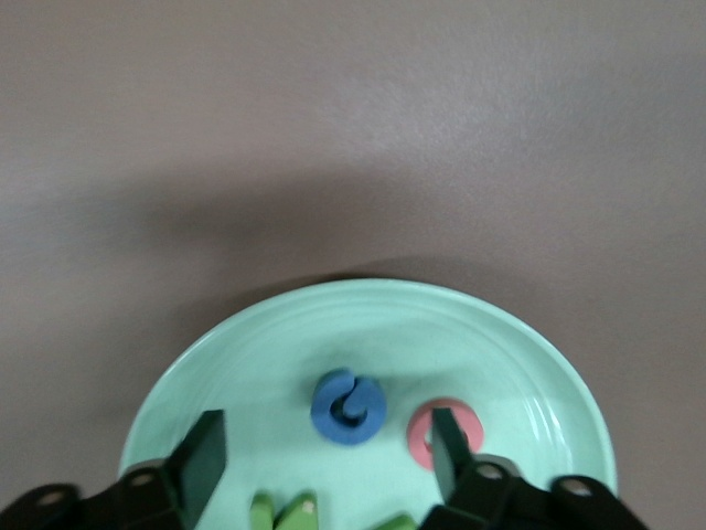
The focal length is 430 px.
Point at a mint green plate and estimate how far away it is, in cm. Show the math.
Position in the image: (430, 341)
Edges: (128, 438), (576, 372)
Size in the image = √((576 - 128)² + (438 - 372)²) = 453 px
Physical size ≈ 17.3 cm
Distance from the camera = focal length · physical size / size in the image = 430 · 17.3 / 453 = 16.4 cm
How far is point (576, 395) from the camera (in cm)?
16.5
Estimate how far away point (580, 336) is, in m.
0.187
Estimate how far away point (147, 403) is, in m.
0.161
